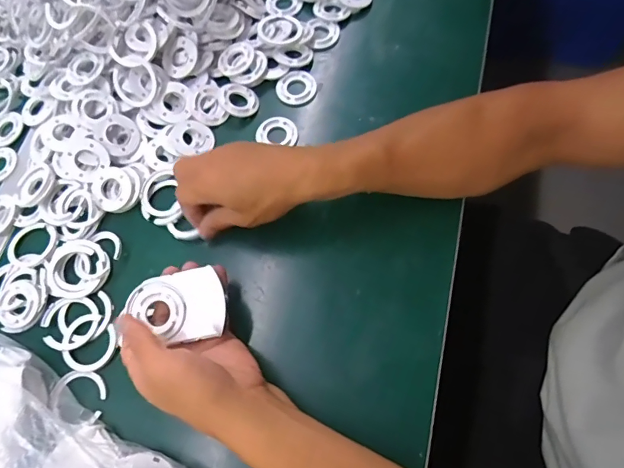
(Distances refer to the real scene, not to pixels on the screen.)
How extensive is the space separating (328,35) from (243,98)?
128 millimetres

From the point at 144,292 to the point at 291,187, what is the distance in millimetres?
154

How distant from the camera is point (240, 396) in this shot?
1.016 feet

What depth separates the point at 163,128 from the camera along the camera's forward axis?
0.46 meters

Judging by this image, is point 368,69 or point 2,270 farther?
point 368,69

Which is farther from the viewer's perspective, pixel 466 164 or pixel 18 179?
pixel 18 179

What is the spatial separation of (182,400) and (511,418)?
16.38 inches

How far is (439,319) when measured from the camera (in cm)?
38.2

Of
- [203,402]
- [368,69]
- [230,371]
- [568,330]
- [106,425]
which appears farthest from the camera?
[368,69]

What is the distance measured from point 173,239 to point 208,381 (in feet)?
0.56

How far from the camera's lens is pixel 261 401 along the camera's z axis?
31.4 cm

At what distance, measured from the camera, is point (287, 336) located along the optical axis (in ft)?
1.28

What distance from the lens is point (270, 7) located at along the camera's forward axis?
52.2 cm

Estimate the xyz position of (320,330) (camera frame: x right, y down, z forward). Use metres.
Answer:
(0.007, 0.087, 0.390)

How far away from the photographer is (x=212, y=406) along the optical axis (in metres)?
0.30

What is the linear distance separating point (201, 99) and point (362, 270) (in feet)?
0.83

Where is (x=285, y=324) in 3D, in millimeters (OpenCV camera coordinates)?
(-25, 83, 393)

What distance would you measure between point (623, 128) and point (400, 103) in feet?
0.68

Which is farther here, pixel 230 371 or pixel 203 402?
pixel 230 371

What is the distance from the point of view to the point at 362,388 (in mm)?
372

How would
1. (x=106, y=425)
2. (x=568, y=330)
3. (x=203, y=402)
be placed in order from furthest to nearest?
(x=568, y=330), (x=106, y=425), (x=203, y=402)

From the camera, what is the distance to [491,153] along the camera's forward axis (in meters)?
0.37

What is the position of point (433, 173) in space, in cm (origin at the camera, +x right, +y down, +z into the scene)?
(10.5, -5.2, 37.6)
